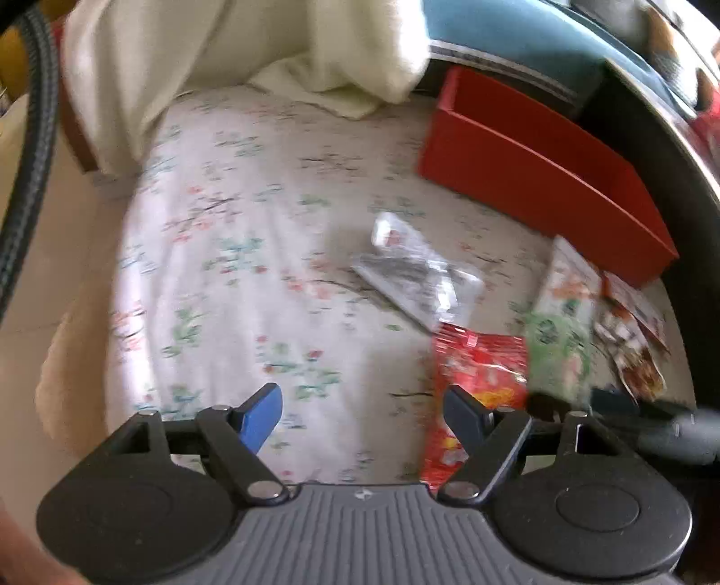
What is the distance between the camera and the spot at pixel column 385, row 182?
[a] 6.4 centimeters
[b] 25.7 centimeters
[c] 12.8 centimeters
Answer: b
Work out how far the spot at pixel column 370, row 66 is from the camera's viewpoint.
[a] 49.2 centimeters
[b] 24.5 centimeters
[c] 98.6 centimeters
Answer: b
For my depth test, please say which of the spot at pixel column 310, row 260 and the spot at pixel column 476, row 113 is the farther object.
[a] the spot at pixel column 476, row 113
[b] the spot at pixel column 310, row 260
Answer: a
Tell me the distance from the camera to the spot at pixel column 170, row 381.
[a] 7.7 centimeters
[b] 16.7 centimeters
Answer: b
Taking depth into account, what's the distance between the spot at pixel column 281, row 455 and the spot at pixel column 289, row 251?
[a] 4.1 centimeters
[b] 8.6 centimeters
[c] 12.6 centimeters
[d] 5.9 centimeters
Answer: c
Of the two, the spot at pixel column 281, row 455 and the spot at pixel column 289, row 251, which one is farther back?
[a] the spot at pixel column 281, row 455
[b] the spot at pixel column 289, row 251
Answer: b
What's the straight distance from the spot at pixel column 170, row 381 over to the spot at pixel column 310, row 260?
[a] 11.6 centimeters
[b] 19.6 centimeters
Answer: a
